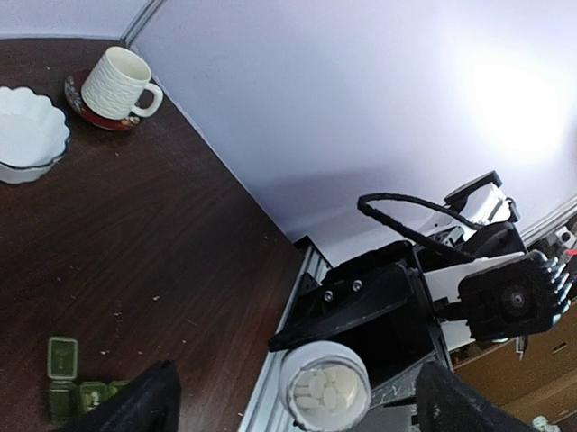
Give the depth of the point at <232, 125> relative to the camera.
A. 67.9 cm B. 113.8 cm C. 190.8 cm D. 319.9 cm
A.
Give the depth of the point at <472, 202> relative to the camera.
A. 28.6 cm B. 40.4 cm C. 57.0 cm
B.
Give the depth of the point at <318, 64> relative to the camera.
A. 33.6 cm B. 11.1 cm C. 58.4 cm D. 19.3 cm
C.
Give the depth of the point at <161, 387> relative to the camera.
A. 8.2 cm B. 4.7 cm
A.
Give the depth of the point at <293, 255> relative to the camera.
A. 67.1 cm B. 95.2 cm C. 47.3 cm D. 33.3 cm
A.
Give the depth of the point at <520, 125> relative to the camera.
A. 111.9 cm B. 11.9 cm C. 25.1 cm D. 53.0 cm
D.
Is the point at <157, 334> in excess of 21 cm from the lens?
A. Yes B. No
A.
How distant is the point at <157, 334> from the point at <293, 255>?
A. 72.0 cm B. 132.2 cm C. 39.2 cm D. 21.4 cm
C.
